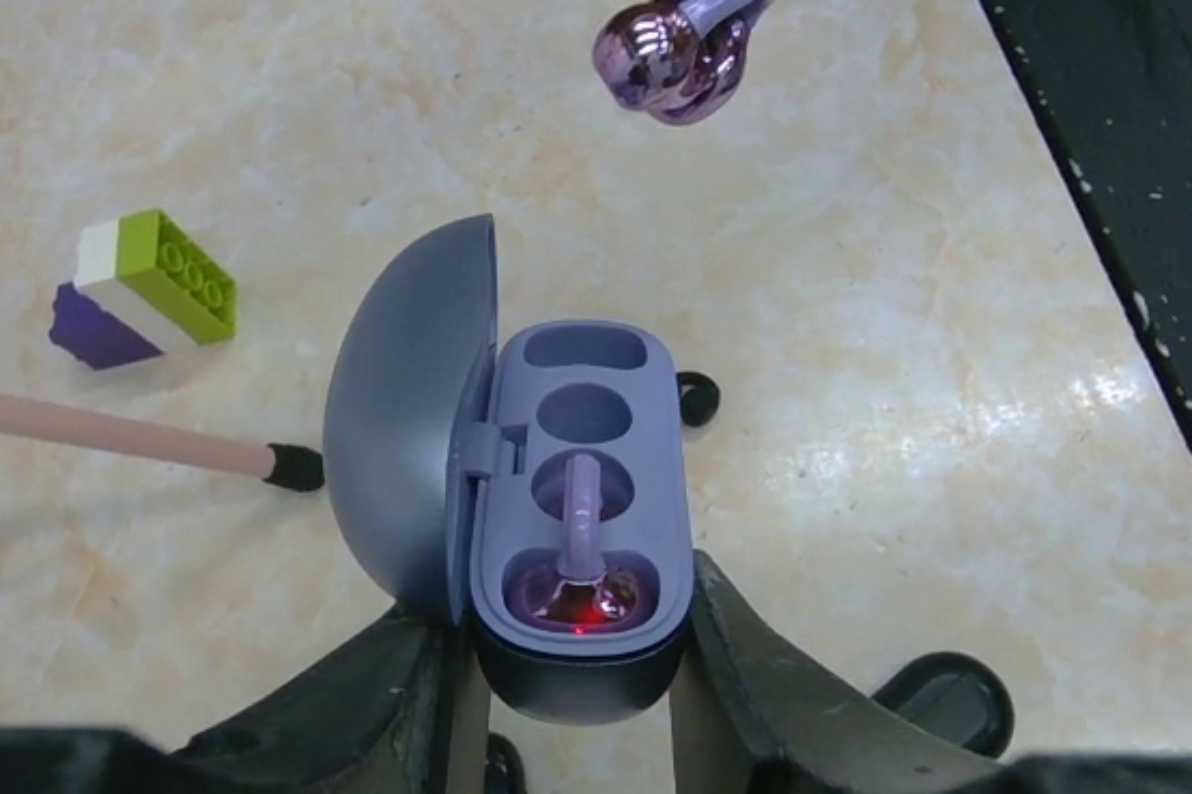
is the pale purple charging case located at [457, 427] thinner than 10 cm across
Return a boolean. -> true
